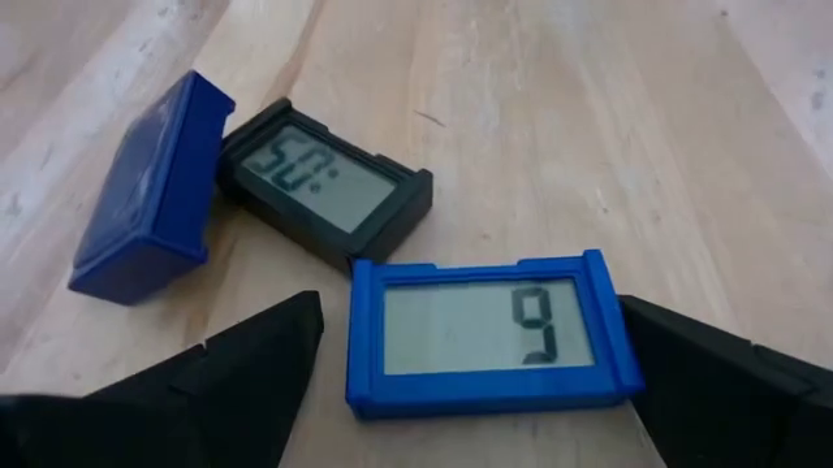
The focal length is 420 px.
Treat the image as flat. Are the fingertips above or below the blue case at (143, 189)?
below
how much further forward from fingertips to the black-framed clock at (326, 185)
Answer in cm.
2.7
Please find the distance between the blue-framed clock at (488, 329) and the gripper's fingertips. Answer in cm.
1.3
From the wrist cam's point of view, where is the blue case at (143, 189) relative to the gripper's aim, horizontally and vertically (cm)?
7.8 left, 3.0 up
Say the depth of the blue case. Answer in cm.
10.3
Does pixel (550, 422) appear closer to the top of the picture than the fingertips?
no
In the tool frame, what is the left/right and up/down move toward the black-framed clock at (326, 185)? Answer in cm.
3.8 left, 2.5 up
